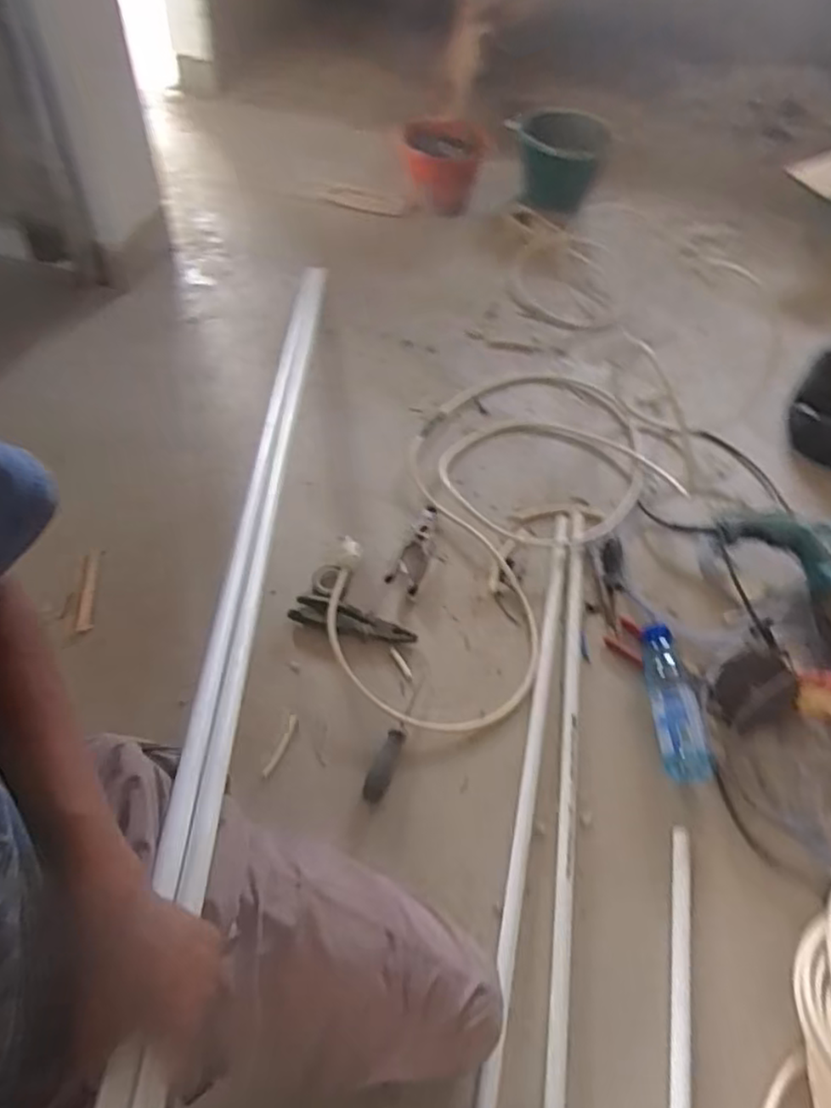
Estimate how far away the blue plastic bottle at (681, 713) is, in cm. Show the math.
Edges: (656, 623), (691, 784)
Physical span across the view ~ 23.0 cm
Span in the image = sqrt((691 - 656)**2 + (784 - 623)**2) = 165 px
Focal length ~ 670 px
Depth = focal length * physical span / span in the image = 670 * 23.0 / 165 = 93.4 cm
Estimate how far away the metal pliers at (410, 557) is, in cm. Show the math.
Edges: (430, 505), (388, 584)
Physical span across the view ~ 14.6 cm
Span in the image = sqrt((430 - 388)**2 + (584 - 505)**2) = 89 px
Depth = focal length * physical span / span in the image = 670 * 14.6 / 89 = 109.9 cm
